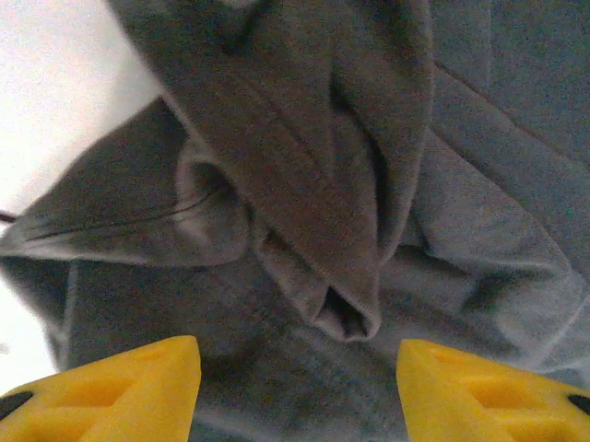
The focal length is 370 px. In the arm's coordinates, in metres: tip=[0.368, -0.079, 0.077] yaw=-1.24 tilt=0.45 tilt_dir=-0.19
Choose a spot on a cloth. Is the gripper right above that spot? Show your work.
Cloth: pixel (281, 252)
Going straight down, the gripper lands at: (263, 294)
Offset right in the picture ~ 0.004 m
Offset up in the picture ~ 0.021 m
Picture right, in the arm's axes = (cos(yaw), sin(yaw)) = (cos(-1.24), sin(-1.24)) = (0.325, -0.946)
Picture up, in the arm's axes = (-sin(yaw), cos(yaw)) = (0.946, 0.325)
Move = offset right * picture right + offset up * picture up = 0.004 * (0.325, -0.946) + 0.021 * (0.946, 0.325) = (0.021, 0.003) m
Goal = tip + move = (0.368, -0.079) + (0.021, 0.003) = (0.389, -0.076) m
Distance to move = sqrt(0.021**2 + 0.003**2) = 0.021 m
Lined up (within 0.02 m)? 0.021 >= 0.02, so no
